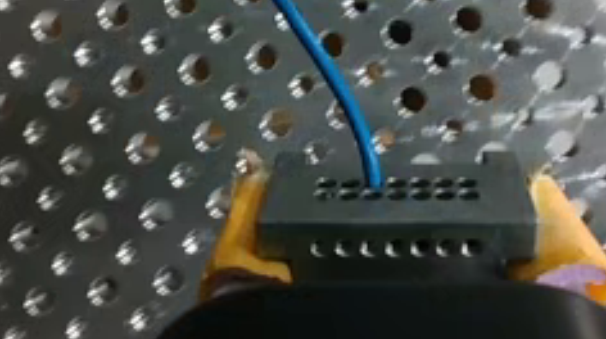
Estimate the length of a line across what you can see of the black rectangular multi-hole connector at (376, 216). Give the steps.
Physical size ≈ 4.0 cm
Endpoints: (260, 218), (535, 215)
Size in pixels = √((535 - 260)² + (218 - 215)²) = 275 px
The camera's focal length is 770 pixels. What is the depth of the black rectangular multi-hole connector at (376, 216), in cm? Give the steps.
Depth = focal length · physical size / size in pixels = 770 · 4.0 / 275 = 11.2 cm
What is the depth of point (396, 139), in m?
0.22
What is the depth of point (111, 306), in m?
0.23
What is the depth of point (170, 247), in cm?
22.7
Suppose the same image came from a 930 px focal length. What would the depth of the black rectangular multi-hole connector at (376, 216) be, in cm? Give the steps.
Depth = focal length · physical size / size in pixels = 930 · 4.0 / 275 = 13.5 cm
